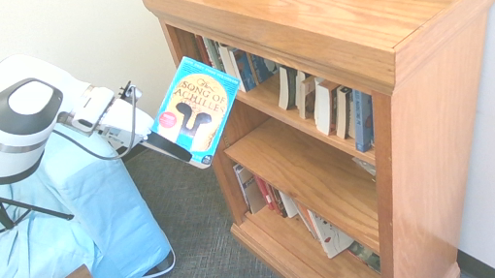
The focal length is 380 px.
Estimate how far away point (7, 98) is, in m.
0.566
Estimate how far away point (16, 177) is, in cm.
63.4
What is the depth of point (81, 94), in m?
0.667
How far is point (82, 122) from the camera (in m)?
0.651
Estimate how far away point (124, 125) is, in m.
0.637
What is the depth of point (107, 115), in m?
0.636
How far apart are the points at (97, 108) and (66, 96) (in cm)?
6.8
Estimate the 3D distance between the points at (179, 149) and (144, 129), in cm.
11.3
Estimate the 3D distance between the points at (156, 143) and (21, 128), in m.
0.217
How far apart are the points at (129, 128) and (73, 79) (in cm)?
14.9
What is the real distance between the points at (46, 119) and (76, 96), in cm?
8.0
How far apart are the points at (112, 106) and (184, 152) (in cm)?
17.2
